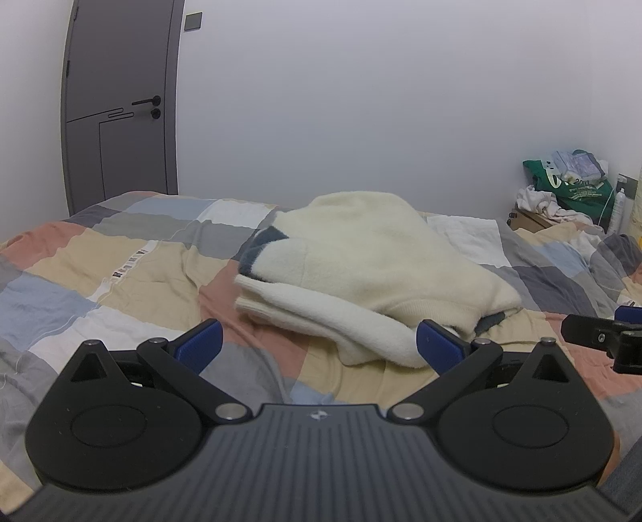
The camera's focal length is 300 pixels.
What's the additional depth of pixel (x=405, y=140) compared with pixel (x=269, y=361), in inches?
31.3 in
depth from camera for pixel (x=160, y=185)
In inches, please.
48.4 in
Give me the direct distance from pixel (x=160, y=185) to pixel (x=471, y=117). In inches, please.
54.3 in
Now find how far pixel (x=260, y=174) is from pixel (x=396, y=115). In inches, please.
23.0 in
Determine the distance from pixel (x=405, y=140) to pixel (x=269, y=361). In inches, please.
40.8 in
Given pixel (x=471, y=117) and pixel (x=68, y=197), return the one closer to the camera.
pixel (x=471, y=117)
